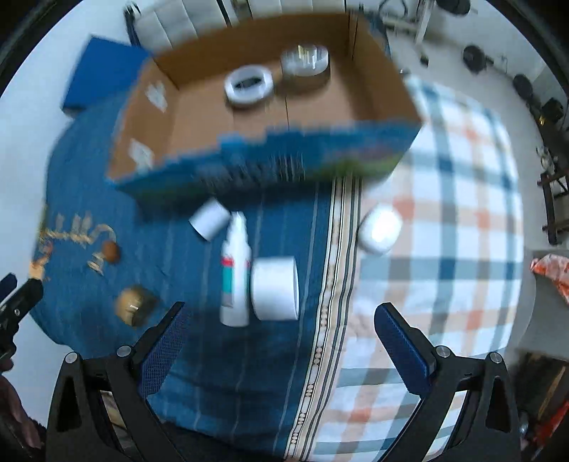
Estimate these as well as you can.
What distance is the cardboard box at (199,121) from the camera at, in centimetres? Around 27.0 centimetres.
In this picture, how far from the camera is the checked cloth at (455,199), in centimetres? 21.1 centimetres.
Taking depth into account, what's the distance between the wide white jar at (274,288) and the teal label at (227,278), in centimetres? The distance is about 5.7 centimetres.
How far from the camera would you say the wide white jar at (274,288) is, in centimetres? I'd say 19.9 centimetres.
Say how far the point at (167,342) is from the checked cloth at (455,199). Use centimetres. ~31.4 centimetres
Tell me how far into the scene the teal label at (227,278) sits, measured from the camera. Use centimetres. Estimated at 22.4 centimetres.
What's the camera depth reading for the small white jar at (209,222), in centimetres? About 23.9 centimetres.
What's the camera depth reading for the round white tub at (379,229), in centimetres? Roughly 22.0 centimetres from the viewpoint.
